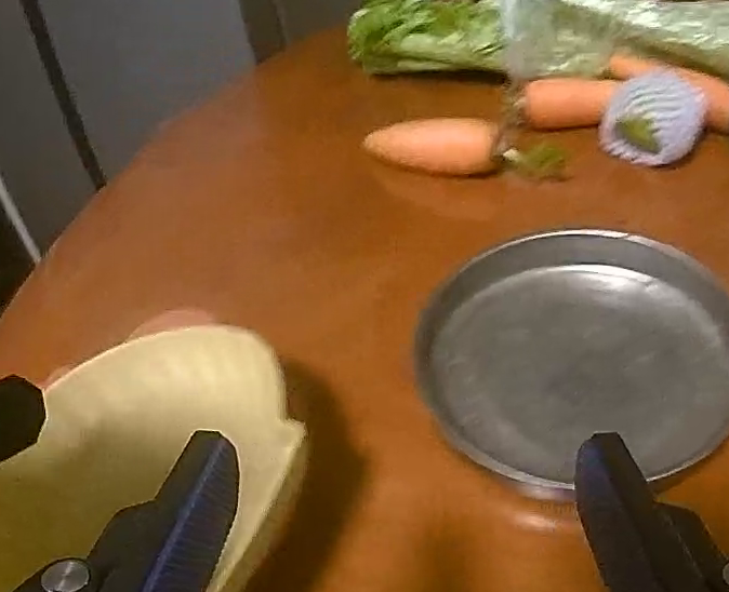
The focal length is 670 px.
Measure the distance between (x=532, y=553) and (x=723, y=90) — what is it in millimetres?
306

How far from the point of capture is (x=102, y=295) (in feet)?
1.179

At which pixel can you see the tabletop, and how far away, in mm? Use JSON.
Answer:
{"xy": [232, 201], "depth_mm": 408}

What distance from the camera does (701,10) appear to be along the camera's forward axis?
36.0 centimetres

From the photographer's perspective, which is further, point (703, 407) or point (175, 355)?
point (175, 355)

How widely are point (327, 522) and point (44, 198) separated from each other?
56.90 inches

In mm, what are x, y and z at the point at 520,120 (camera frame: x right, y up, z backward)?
(98, 111, -404)

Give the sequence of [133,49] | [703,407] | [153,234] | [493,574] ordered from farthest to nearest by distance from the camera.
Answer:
1. [133,49]
2. [153,234]
3. [703,407]
4. [493,574]

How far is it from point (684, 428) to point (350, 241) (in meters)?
0.197

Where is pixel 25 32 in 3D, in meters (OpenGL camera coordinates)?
(-0.650, 0.487, -1.078)

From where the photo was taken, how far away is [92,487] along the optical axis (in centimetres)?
24.7

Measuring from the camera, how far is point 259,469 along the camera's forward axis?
0.210 metres

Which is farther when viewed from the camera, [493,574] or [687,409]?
[687,409]

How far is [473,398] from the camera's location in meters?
0.263

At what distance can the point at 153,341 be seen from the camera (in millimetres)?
268

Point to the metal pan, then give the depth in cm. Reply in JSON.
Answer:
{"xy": [581, 352], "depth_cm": 27.0}

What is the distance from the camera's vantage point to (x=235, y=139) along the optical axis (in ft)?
1.533

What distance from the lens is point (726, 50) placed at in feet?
1.130

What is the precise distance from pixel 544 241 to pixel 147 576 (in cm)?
25.6
